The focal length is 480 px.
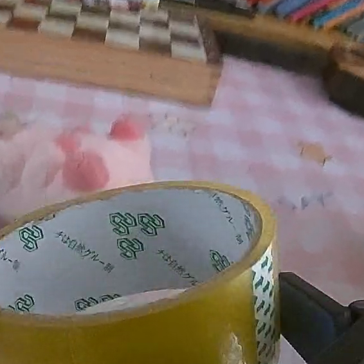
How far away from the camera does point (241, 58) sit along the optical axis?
0.603 meters

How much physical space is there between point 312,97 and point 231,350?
495 millimetres

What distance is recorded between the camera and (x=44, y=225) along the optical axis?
0.470 feet

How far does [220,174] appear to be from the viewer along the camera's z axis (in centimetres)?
38.3

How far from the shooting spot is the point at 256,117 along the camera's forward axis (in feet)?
1.554

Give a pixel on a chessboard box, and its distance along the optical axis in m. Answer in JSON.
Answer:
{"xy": [77, 39], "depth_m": 0.408}

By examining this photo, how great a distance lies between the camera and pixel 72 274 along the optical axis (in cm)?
14.9

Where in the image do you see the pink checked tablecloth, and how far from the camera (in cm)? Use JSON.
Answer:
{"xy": [277, 148], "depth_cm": 43.9}

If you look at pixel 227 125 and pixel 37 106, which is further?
pixel 227 125

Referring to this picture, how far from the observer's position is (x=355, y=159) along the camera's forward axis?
46.4 cm

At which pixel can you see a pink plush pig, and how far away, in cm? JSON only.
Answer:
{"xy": [71, 167], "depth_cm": 22.5}

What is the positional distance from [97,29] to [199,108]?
123mm

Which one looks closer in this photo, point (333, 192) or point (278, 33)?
point (333, 192)

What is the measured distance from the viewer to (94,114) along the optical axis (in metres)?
0.401

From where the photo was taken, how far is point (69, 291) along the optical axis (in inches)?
5.83

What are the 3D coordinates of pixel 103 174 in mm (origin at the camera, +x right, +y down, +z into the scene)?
(-38, -4, 230)

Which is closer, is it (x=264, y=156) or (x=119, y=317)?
(x=119, y=317)

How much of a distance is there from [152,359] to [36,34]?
371mm

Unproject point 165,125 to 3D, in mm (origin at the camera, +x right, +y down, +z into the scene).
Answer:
(-14, -49, 417)

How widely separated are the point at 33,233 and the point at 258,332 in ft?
0.243
